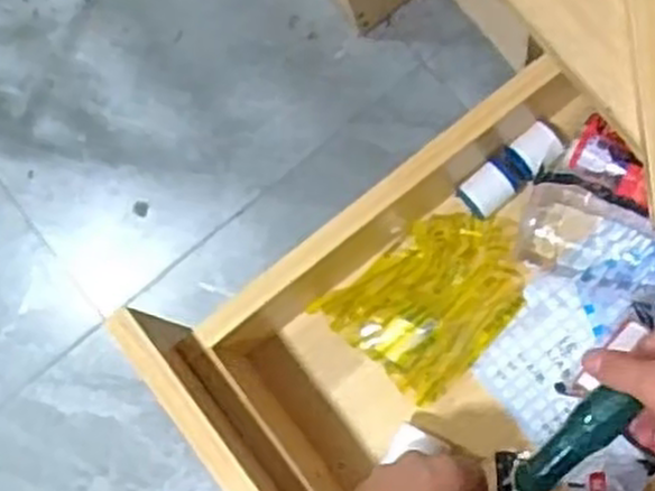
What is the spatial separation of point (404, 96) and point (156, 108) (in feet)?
1.19

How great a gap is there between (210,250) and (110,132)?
0.23 m

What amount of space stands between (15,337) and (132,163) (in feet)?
0.98

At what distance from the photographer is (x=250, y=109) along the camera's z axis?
51.79 inches

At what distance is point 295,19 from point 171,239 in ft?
1.20

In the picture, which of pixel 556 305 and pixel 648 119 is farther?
pixel 556 305

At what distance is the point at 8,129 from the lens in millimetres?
1371

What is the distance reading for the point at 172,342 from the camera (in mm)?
574

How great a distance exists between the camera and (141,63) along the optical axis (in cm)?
137.5

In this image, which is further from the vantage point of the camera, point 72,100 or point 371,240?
point 72,100

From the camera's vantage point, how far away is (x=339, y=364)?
0.63 meters

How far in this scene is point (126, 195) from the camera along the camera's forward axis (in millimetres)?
1327

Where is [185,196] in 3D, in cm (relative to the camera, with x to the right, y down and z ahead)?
(-20.0, -6.8, 131.3)

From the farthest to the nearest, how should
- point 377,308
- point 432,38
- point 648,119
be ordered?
point 432,38 → point 377,308 → point 648,119

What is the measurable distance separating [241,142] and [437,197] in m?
0.72

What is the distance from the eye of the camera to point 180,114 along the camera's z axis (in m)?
1.33

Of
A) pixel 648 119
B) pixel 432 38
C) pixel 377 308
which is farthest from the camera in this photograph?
pixel 432 38

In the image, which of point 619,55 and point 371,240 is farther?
point 371,240

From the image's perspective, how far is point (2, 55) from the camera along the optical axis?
140.2cm

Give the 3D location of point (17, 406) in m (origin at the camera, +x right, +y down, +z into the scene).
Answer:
(-0.430, 0.226, 1.294)

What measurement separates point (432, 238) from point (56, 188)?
0.85 meters

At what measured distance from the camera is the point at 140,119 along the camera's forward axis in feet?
4.42

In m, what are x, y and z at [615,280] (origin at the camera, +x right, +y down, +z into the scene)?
(0.198, 0.024, 0.601)
